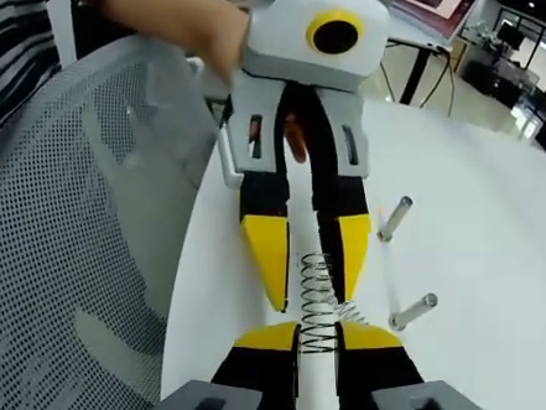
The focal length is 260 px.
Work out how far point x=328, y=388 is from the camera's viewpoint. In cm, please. 16.1 centimetres
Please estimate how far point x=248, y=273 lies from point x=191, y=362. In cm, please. 9.3 centimetres
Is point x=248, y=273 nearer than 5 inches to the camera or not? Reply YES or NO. NO
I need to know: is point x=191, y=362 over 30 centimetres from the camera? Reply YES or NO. NO
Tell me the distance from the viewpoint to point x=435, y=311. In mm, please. 201 millimetres
